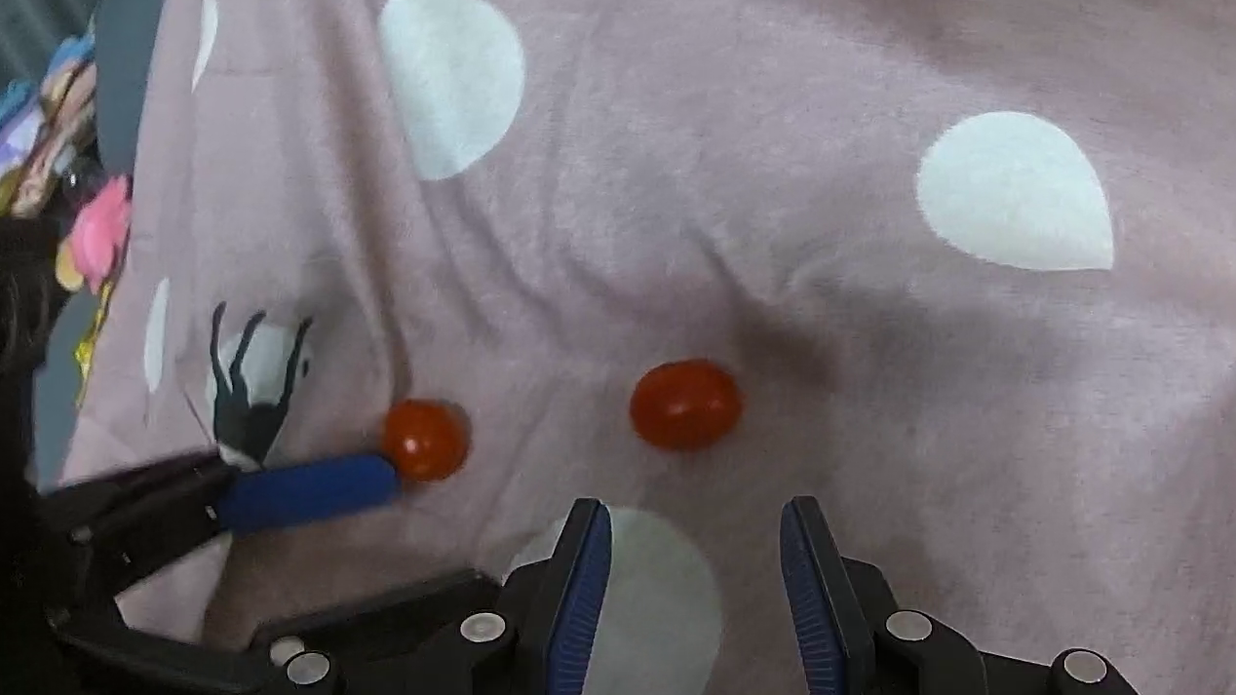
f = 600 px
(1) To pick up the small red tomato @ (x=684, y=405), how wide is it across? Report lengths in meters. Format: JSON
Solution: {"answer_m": 0.031}
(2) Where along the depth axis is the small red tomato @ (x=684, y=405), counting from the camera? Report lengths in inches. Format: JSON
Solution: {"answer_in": 6.3}
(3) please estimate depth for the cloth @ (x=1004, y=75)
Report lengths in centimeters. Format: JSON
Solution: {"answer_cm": 15.8}
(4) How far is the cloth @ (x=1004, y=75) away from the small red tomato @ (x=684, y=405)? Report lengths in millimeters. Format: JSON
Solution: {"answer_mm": 144}
